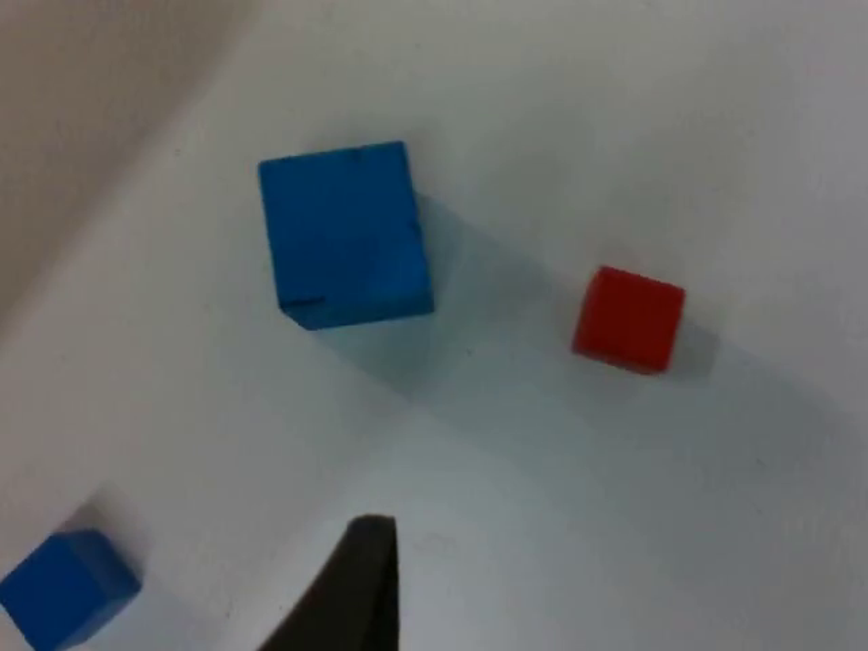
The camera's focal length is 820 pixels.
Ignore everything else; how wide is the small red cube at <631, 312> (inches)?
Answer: ~1.2 inches
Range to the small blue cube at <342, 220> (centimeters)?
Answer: ~25.9 centimeters
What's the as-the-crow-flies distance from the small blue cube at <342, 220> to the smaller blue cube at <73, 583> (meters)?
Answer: ~0.143 meters
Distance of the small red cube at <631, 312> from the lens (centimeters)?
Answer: ~27.9 centimeters
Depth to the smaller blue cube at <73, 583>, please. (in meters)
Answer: ~0.264 meters
